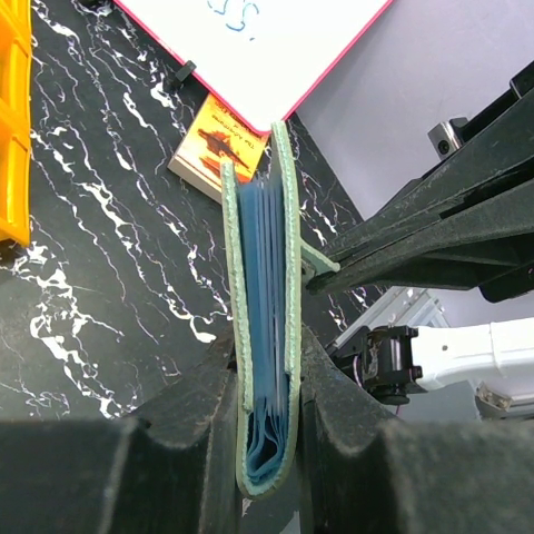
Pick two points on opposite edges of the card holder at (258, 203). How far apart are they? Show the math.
Real span ≈ 6.7 cm
Edges: (259, 176), (275, 489)
Span in the image = √((275 - 259)² + (489 - 176)²) = 313 px
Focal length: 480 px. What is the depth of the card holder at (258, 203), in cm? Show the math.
Depth = focal length · real span / span in the image = 480 · 6.7 / 313 = 10.3 cm
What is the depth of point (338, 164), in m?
0.83
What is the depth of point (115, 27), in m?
0.65
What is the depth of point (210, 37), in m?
0.66
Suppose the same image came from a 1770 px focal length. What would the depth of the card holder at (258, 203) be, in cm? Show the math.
Depth = focal length · real span / span in the image = 1770 · 6.7 / 313 = 37.9 cm
